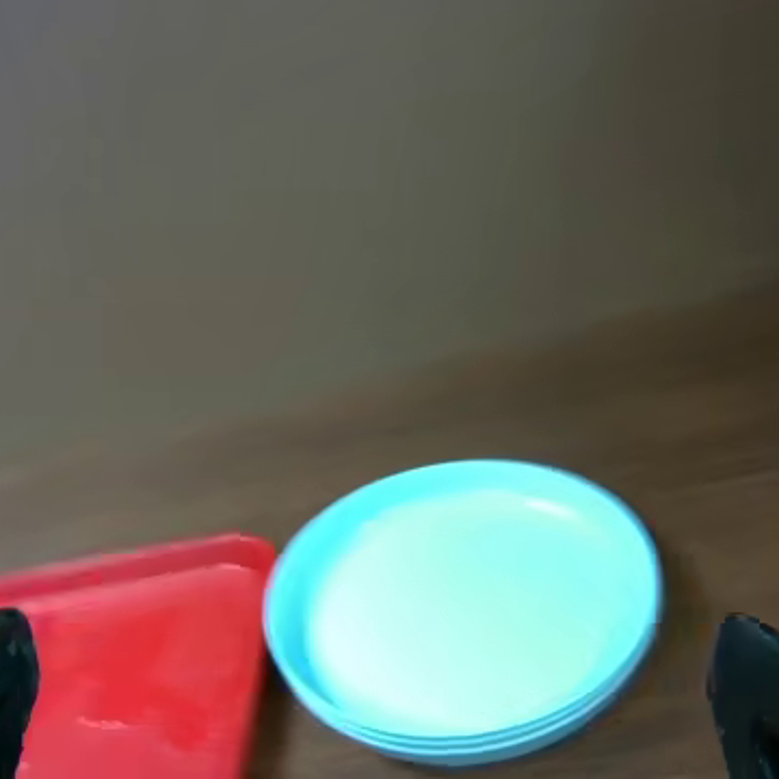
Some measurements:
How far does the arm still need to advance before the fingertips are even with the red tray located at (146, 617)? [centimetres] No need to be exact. 24 cm
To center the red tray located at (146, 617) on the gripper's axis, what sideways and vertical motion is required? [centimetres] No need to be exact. 13 cm to the left, 22 cm down
